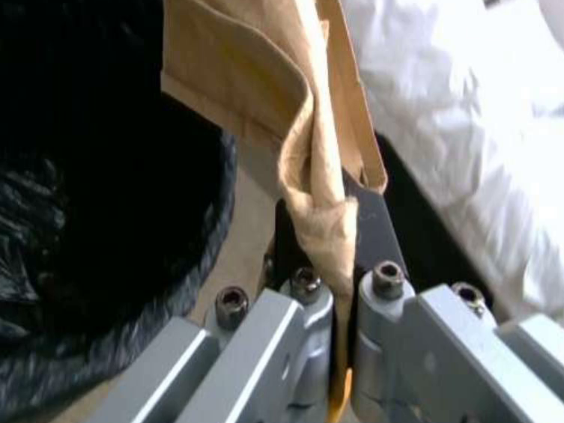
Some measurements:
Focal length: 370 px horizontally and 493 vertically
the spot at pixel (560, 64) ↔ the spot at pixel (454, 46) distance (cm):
148
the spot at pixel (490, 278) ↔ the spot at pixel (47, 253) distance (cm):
104
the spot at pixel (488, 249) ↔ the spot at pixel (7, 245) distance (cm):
101
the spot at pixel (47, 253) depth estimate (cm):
49
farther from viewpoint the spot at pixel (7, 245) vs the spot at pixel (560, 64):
spot at pixel (560, 64)
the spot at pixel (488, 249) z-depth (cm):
94
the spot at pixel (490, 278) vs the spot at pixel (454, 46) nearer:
spot at pixel (454, 46)
